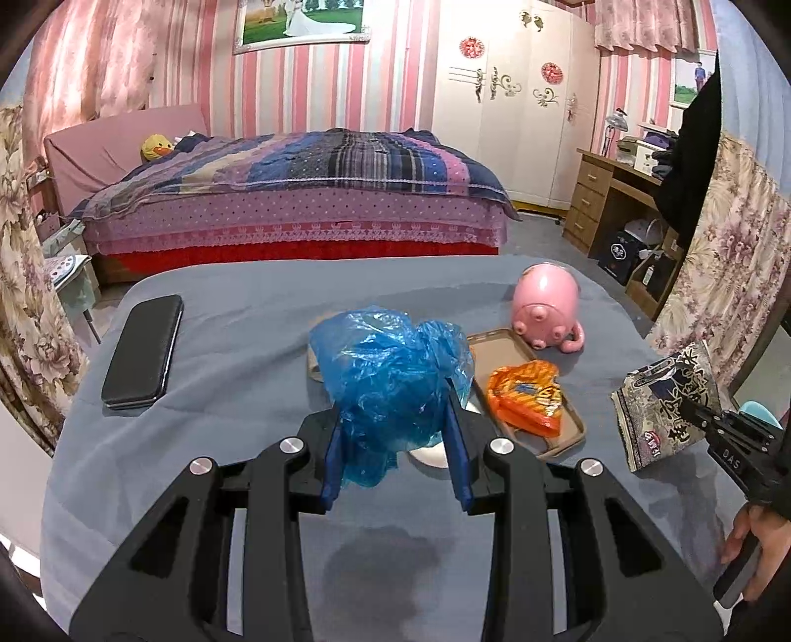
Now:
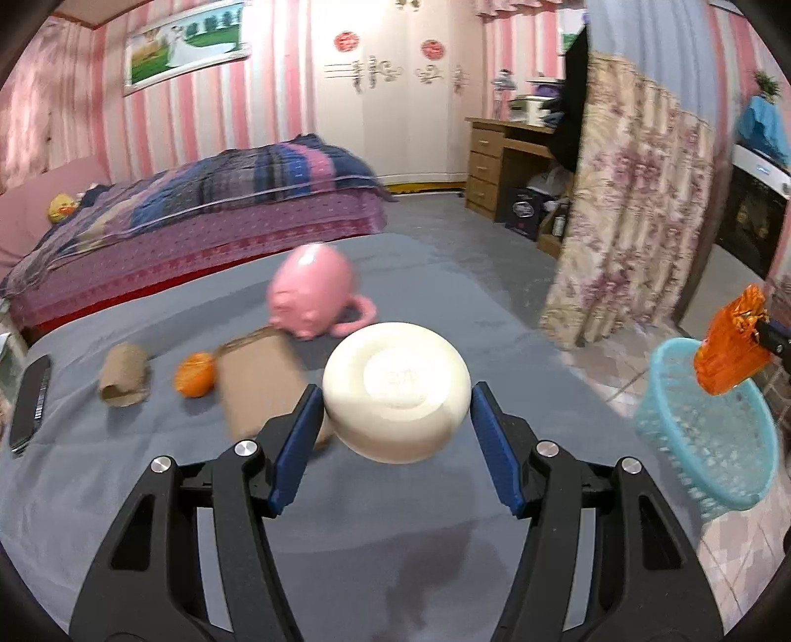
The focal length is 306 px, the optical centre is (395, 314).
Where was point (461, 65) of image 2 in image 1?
[576, 95]
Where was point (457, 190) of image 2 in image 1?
[555, 217]
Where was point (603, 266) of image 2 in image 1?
[693, 327]
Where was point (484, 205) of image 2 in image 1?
[581, 239]
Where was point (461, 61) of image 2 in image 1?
[576, 91]
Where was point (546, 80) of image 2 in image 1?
[656, 129]
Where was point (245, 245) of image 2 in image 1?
[367, 227]
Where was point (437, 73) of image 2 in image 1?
[553, 98]
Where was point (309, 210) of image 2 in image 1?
[439, 209]
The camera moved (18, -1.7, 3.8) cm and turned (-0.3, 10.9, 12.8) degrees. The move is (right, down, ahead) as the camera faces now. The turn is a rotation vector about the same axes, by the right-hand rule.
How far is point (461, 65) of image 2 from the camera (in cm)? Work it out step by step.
Match in image 1: (576, 95)
Lens distortion: too large to triangulate
Depth ≈ 200.1 cm
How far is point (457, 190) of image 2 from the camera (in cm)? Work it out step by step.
Match in image 1: (555, 217)
Lens distortion: too large to triangulate
Depth ≈ 267.4 cm
